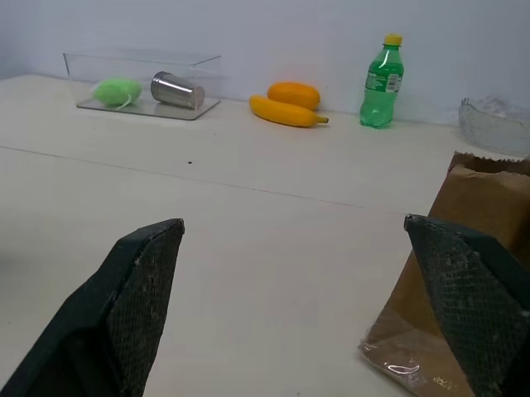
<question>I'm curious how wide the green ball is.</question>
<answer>4.8 cm.</answer>
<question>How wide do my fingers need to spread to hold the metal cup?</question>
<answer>5.1 cm.</answer>
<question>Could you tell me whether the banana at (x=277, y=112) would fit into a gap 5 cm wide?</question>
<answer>Yep.</answer>
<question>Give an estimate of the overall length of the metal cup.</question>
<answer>10.3 cm.</answer>
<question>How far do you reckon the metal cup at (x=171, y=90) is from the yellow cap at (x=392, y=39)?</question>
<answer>40.7 cm.</answer>
